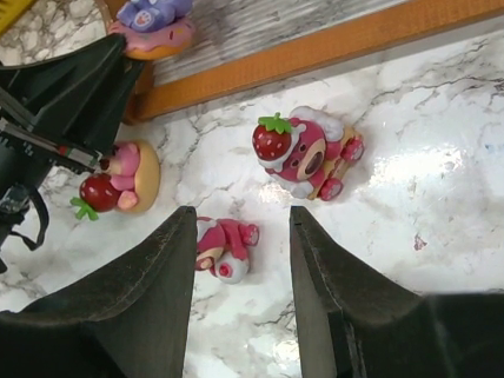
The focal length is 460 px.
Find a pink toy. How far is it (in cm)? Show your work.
Pixel: (225, 238)
Endpoints: (223, 280), (228, 219)
Apparent span = sqrt((228 - 223)**2 + (280 - 219)**2) = 61 px
Physical span ~ 4.0 cm
Depth = focal length * physical span / apparent span = 460 * 4.0 / 61 = 30.2 cm
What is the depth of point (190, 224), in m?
0.136
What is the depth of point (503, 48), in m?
0.247
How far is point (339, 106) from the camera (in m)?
0.298
